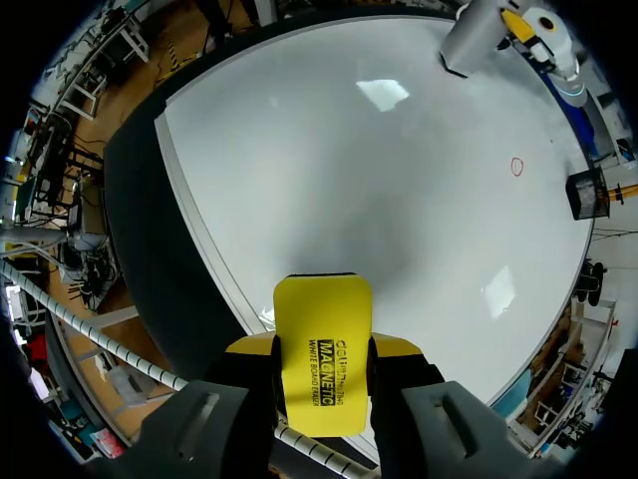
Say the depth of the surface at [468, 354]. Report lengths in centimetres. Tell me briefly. The distance between the lens and the surface at [468, 354] is 16.0 centimetres.
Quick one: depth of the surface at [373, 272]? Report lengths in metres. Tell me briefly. Along the camera's viewing axis, the surface at [373, 272] is 0.163 metres out.
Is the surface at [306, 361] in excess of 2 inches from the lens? Yes
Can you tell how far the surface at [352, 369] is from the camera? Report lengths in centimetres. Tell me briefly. The camera is separated from the surface at [352, 369] by 8.9 centimetres.
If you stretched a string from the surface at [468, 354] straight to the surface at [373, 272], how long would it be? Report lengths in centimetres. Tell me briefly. The real-world distance between the surface at [468, 354] and the surface at [373, 272] is approximately 14.7 centimetres.
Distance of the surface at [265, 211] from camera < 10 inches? Yes
